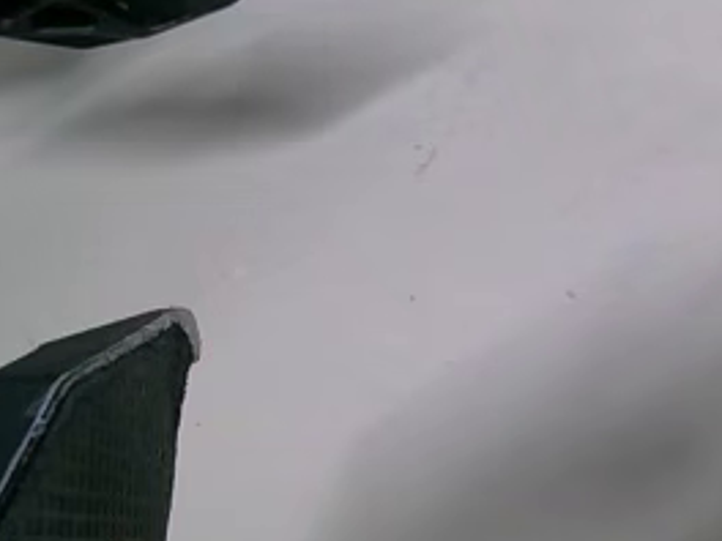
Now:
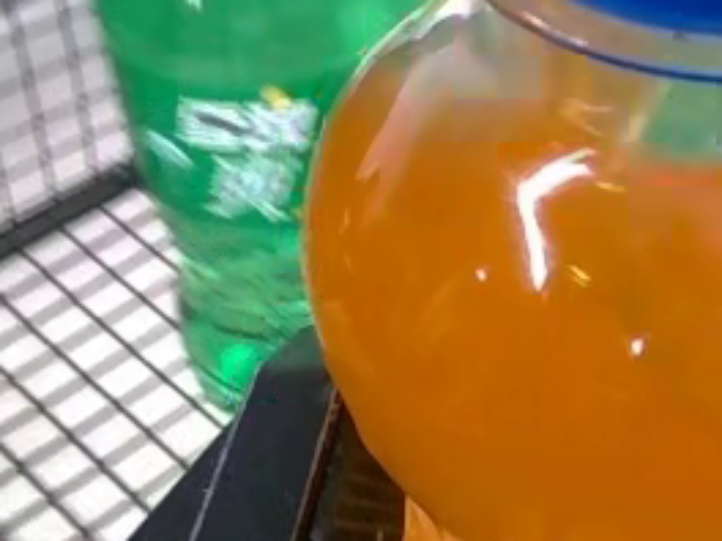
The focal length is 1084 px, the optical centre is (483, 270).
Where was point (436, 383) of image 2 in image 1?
out of view
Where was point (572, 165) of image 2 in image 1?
out of view
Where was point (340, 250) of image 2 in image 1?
out of view
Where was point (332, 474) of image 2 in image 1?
on the gripper
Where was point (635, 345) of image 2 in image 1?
out of view
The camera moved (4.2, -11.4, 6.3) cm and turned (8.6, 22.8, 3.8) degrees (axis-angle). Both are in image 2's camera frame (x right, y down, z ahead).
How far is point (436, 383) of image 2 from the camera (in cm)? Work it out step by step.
In image 1: out of view, so can't triangulate
Estimated depth ≈ 6.4 cm
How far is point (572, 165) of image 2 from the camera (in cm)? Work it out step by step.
In image 1: out of view, so can't triangulate
Estimated depth ≈ 6.1 cm
